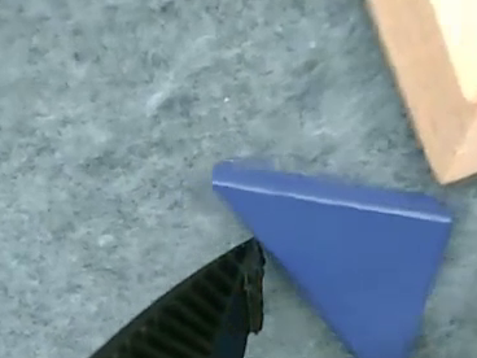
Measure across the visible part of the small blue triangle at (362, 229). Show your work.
True size ≈ 2.9 cm
Endpoints: (297, 285), (407, 192)
Apparent size = sqrt((407 - 297)^2 + (285 - 192)^2) = 144 px
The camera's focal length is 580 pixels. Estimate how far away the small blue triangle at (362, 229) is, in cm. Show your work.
Depth = focal length * true size / apparent size = 580 * 2.9 / 144 = 11.7 cm
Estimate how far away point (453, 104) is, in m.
0.103
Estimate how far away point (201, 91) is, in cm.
11.2
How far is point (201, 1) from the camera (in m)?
0.105
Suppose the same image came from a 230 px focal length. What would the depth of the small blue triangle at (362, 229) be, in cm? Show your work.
Depth = focal length * true size / apparent size = 230 * 2.9 / 144 = 4.6 cm
